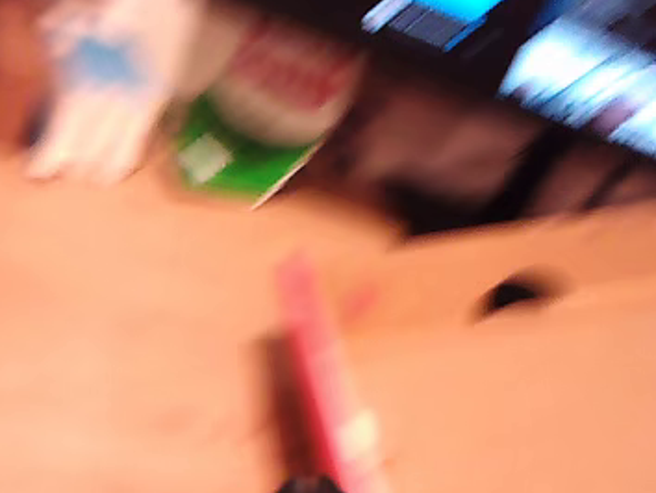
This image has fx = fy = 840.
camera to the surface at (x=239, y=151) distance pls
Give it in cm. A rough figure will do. about 58 centimetres
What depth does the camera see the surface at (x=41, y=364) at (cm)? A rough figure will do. about 35 centimetres
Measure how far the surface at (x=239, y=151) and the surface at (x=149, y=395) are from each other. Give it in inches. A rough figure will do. about 10 inches
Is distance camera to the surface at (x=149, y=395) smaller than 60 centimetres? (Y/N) Y
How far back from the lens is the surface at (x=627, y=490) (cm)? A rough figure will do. about 34 centimetres
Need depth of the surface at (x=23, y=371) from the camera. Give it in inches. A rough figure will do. about 14 inches
